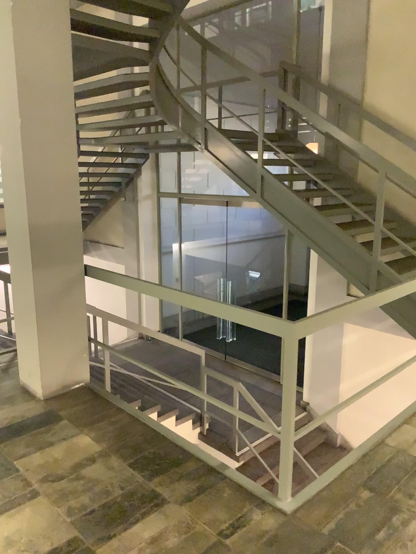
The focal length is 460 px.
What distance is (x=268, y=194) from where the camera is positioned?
4.65 m

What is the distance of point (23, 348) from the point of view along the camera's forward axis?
11.0 feet

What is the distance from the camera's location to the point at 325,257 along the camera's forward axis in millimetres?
4301

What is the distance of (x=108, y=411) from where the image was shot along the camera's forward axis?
3008 millimetres

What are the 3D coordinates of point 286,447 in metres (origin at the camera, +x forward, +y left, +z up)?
(2.12, -0.36, -0.82)

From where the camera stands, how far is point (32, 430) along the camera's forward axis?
2.78 m

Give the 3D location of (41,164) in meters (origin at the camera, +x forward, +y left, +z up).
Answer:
(2.95, 1.07, 0.69)

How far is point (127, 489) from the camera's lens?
2264mm

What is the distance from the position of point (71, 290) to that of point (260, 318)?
1.59 metres

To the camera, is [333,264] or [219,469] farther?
[333,264]

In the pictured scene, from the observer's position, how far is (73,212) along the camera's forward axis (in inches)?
122

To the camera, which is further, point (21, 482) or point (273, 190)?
point (273, 190)

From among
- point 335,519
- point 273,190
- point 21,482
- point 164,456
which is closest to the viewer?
point 335,519

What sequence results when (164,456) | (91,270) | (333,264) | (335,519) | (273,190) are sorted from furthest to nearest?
(273,190) → (333,264) → (91,270) → (164,456) → (335,519)

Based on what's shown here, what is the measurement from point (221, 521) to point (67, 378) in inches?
65.8

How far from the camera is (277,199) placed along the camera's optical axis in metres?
4.55

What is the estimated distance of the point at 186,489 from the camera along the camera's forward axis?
227 centimetres

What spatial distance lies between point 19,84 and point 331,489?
2.94 metres

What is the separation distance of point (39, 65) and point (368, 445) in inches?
118

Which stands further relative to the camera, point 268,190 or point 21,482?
point 268,190

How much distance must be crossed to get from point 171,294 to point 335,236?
2183 mm

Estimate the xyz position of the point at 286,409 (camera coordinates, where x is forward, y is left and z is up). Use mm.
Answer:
(2094, -360, -631)

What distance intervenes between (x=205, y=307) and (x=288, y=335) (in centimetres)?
48
